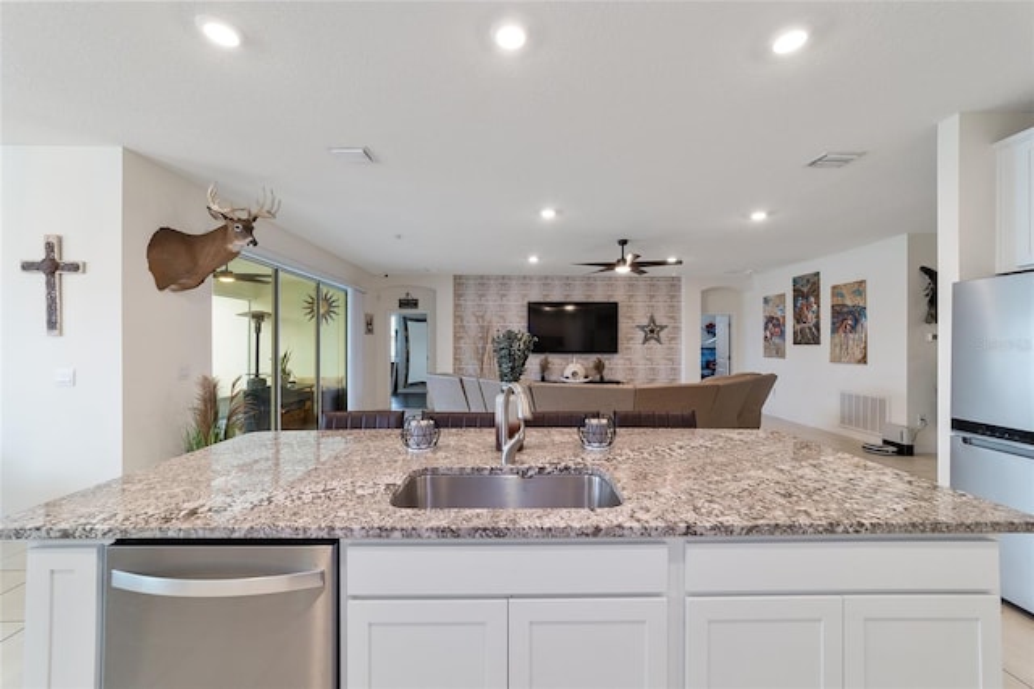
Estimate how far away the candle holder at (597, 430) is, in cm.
170.7
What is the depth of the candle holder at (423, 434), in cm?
171.9
